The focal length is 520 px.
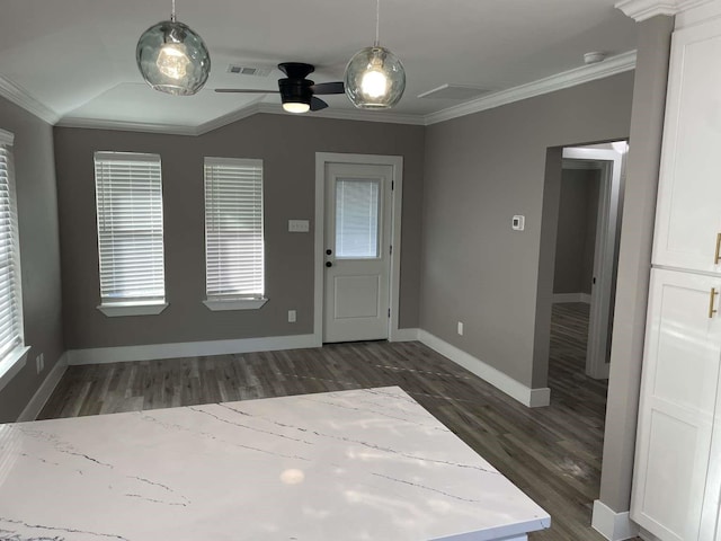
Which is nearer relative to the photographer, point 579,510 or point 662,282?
point 662,282

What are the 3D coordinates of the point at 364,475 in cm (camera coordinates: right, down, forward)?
(1, 52, 134)

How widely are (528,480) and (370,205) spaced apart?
3.34 meters

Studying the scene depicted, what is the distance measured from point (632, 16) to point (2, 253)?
11.9ft

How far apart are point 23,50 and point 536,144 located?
3367mm

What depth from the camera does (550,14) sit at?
253 centimetres

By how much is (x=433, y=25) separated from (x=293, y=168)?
2.76 meters

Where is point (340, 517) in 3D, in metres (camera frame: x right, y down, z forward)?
(-0.04, 0.55, 1.16)

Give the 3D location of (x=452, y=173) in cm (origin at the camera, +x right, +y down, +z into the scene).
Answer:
(91, -96, 517)

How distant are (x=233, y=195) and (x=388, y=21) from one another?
9.43ft

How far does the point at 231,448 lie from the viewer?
1.48 m

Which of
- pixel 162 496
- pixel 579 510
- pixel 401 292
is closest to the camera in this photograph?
pixel 162 496

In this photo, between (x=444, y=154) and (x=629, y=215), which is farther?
(x=444, y=154)

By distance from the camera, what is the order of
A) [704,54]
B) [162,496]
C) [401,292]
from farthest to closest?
[401,292] > [704,54] > [162,496]

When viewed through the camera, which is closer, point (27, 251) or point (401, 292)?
point (27, 251)

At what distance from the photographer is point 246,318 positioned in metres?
5.36

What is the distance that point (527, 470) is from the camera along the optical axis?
315cm

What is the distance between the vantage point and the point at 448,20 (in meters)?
2.66

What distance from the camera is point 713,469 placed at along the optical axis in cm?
211

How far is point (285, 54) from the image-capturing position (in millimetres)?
3307

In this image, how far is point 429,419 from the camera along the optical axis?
1.71m

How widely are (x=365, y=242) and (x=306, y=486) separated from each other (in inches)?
176

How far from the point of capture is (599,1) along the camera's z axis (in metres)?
2.35
